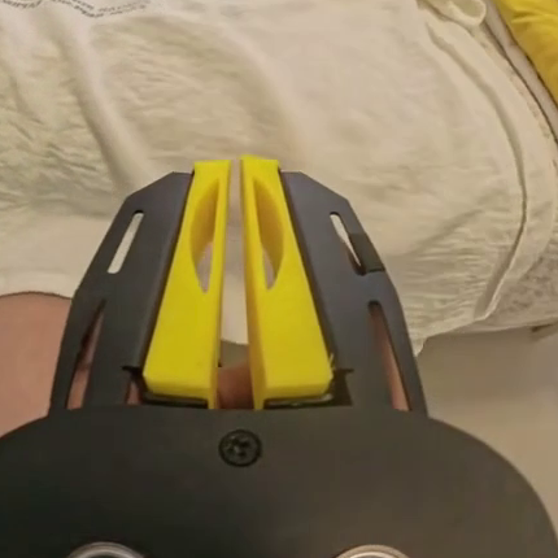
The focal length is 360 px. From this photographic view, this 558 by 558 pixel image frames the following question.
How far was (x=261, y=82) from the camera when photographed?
226 mm

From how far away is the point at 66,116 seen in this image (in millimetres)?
198

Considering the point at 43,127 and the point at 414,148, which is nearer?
the point at 43,127

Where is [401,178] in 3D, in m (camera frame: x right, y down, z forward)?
(0.089, -0.068, 0.248)

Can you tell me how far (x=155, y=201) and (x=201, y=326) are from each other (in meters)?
0.039

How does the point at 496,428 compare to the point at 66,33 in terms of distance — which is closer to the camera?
the point at 66,33

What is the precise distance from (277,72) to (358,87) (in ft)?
0.219

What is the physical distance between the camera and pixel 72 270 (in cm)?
22.1

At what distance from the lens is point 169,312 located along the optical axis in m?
0.074

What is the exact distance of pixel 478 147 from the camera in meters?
0.261

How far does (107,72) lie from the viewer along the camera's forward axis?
203mm

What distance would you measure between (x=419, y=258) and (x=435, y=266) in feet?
0.062

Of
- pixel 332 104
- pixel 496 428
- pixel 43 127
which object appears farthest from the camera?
pixel 496 428

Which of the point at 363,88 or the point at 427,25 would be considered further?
the point at 427,25

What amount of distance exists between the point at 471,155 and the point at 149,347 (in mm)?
282

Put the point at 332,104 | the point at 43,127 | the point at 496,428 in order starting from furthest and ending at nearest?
1. the point at 496,428
2. the point at 332,104
3. the point at 43,127

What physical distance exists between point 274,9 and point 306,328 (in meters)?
0.314

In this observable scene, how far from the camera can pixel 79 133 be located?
0.665ft

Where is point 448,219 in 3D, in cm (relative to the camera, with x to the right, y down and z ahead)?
(12.9, -3.8, 26.1)

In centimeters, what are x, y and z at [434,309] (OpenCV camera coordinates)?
(13.3, 3.1, 30.8)

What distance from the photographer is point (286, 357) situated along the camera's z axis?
0.231ft

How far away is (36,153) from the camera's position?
8.01 inches

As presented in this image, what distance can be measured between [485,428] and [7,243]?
3.535 ft
